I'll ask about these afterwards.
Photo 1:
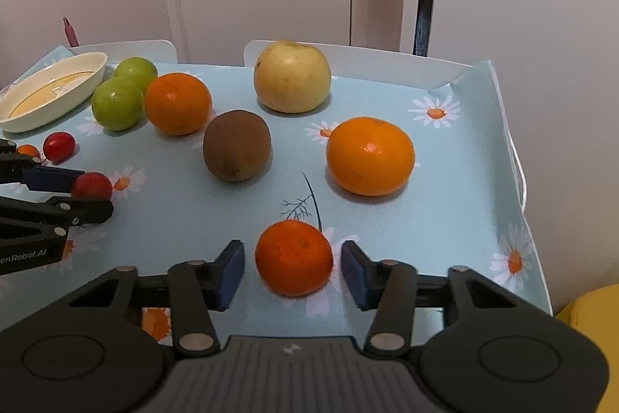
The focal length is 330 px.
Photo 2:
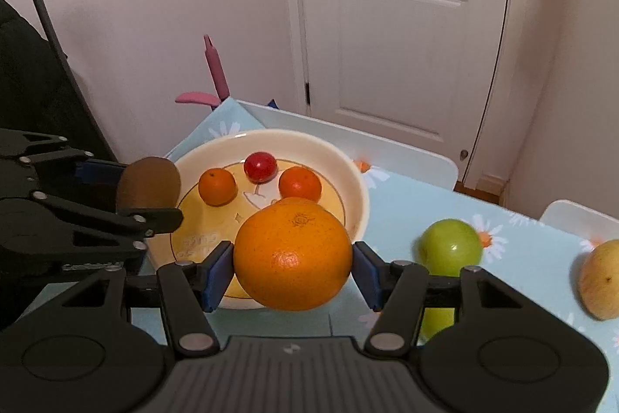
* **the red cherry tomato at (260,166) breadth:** 3.4 cm
